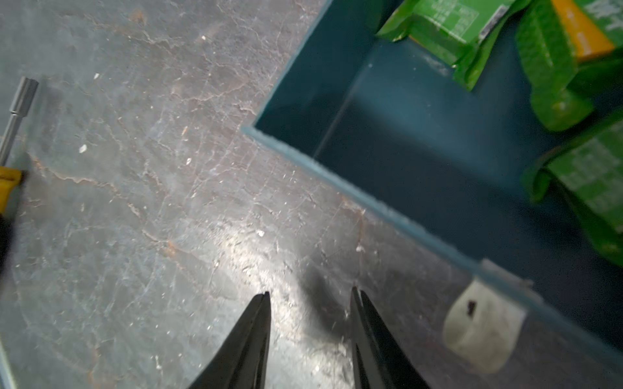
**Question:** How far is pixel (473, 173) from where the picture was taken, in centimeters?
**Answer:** 10.5 centimeters

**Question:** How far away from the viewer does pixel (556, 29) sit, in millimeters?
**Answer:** 84 millimeters

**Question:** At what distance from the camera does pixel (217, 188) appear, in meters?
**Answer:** 0.143 meters

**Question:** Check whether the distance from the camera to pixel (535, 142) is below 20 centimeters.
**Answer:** yes

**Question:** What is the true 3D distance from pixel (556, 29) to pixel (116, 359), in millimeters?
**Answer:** 286 millimeters

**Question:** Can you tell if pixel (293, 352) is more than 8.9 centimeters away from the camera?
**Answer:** yes

